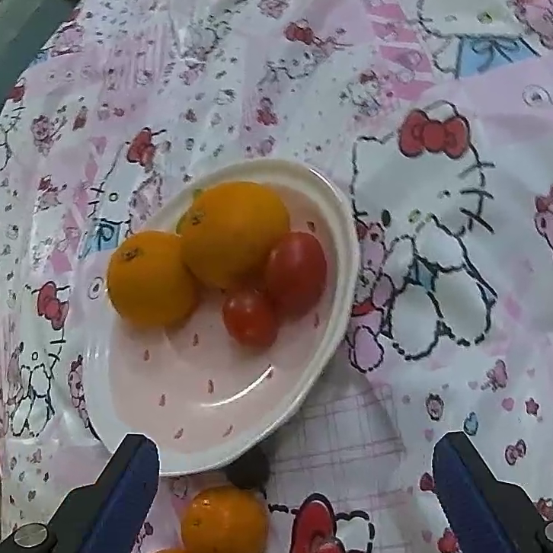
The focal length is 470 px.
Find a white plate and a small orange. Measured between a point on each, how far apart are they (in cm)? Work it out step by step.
White plate: pixel (189, 388), depth ≈ 27.1 cm
Small orange: pixel (151, 289), depth ≈ 26.5 cm
Offset across the image ≈ 6.2 cm
Depth offset = 27.1 - 26.5 = 0.6 cm
Total distance = sqrt(offset across the image^2 + depth offset^2) = sqrt(6.2^2 + 0.6^2) = 6.2 cm
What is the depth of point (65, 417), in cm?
32.3
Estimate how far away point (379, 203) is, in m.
0.23
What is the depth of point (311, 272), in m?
0.23
